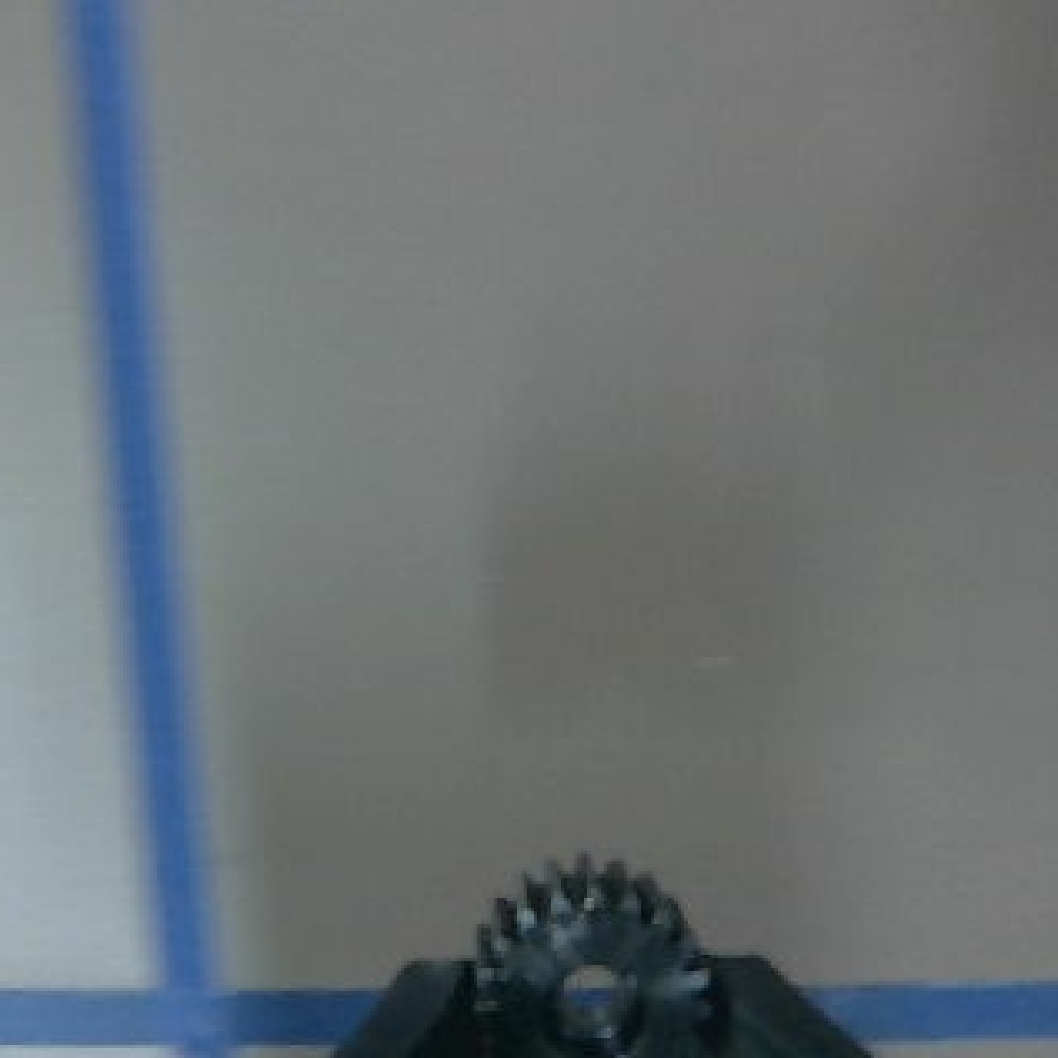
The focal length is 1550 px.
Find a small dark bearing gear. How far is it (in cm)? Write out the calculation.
Pixel: (595, 979)
Endpoints: (481, 1017), (701, 962)
Size in the image = sqrt((701 - 481)**2 + (1017 - 962)**2) = 227 px
Actual size ~ 2.2 cm
Depth = focal length * actual size / size in the image = 1550 * 2.2 / 227 = 15.0 cm
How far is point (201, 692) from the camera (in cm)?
25.2
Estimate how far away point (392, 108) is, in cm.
23.9
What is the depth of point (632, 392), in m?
0.243
